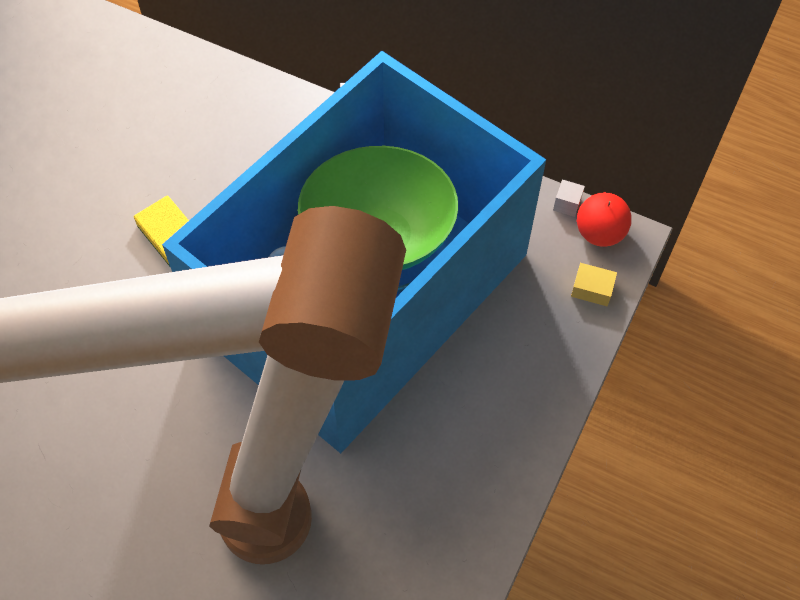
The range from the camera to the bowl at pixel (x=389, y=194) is 137 cm.
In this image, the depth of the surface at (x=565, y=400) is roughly 135 cm.
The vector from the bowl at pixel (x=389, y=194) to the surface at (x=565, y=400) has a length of 35 cm.
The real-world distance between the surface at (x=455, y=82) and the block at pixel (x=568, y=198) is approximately 55 cm.
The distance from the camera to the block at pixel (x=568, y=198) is 146 cm.
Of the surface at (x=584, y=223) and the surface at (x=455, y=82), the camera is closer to the surface at (x=584, y=223).
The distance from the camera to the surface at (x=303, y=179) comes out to 135 cm.
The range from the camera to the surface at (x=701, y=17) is 154 cm.
